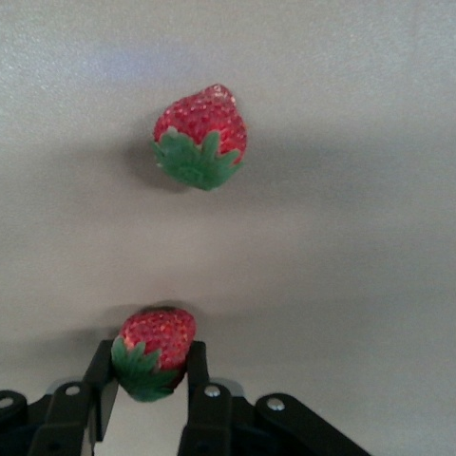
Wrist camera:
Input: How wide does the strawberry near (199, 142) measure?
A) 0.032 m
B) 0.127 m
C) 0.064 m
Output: A
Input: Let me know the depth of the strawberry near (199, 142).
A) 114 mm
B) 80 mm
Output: A
